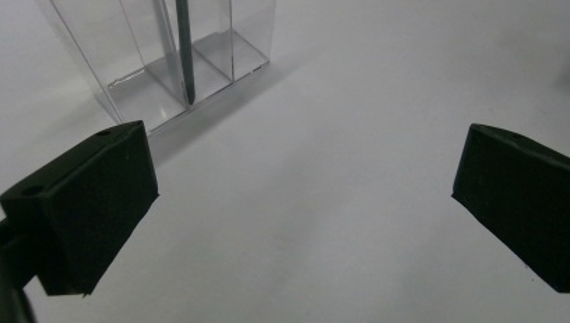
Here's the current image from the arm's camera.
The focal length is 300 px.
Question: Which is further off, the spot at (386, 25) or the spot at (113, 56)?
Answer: The spot at (386, 25), I'd say.

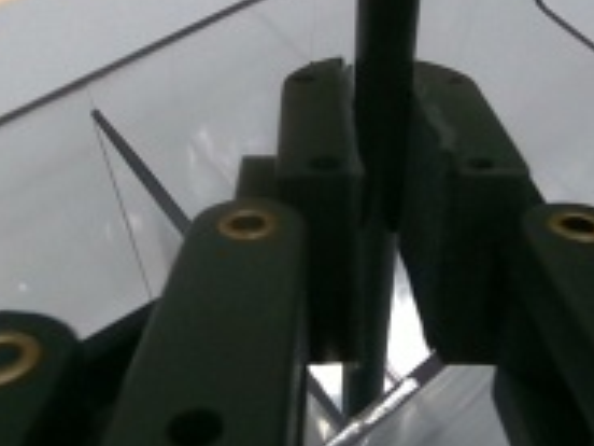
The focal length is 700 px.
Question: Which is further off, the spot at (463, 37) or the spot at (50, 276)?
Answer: The spot at (463, 37), I'd say.

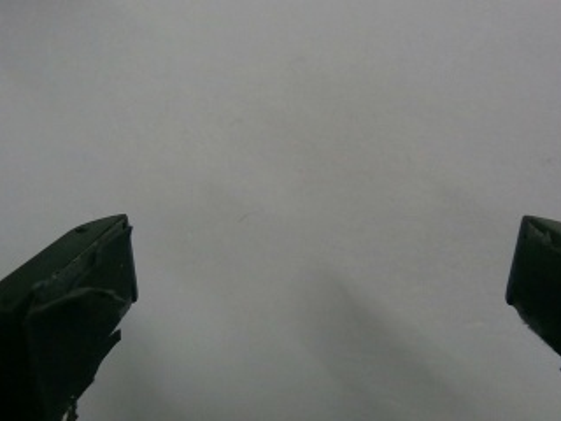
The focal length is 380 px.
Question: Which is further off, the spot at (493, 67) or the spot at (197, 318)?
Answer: The spot at (493, 67), I'd say.

